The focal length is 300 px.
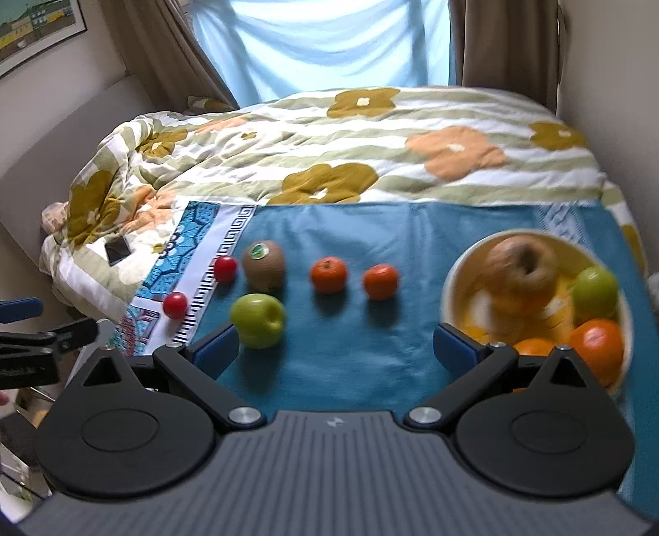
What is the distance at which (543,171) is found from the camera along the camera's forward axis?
66.3 cm

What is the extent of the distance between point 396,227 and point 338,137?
0.669 meters

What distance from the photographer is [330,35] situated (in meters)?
1.251

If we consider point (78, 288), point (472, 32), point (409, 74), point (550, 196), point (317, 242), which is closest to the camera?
point (317, 242)

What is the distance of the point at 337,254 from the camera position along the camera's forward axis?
0.354m

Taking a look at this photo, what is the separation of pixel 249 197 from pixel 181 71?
1.193m

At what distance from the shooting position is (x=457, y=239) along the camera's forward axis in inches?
13.25

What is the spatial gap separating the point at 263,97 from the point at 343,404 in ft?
5.554

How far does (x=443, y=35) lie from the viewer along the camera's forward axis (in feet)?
3.795

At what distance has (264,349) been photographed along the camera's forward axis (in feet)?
0.942

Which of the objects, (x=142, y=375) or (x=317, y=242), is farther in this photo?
(x=317, y=242)

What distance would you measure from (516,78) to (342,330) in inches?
57.45

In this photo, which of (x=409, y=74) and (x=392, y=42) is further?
(x=409, y=74)

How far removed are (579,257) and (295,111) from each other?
3.765ft

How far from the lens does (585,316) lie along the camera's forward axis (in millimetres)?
210

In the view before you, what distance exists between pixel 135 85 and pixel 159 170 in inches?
32.29

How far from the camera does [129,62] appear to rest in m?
1.211

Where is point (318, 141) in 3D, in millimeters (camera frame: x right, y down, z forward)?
(-49, -362, 955)

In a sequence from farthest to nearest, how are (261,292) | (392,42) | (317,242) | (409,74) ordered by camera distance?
(409,74) → (392,42) → (317,242) → (261,292)

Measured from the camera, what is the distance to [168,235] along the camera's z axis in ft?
2.593

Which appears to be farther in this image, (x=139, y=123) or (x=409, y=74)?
(x=409, y=74)

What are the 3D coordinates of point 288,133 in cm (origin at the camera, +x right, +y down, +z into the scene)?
(-15.9, -42.5, 102.9)

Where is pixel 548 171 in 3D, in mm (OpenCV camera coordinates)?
(580, -219, 657)
